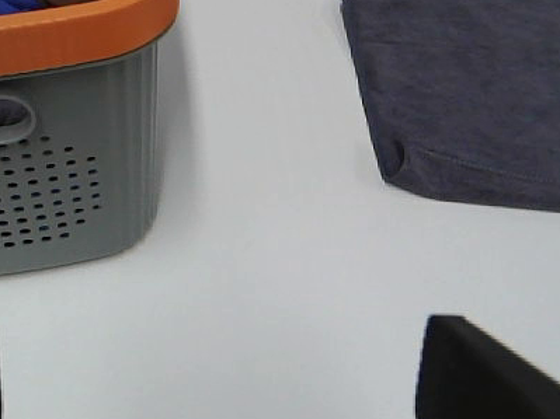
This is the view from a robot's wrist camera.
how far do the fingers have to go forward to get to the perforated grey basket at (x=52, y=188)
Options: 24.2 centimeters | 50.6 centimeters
24.2 centimeters
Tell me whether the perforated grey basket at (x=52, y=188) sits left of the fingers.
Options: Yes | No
Yes
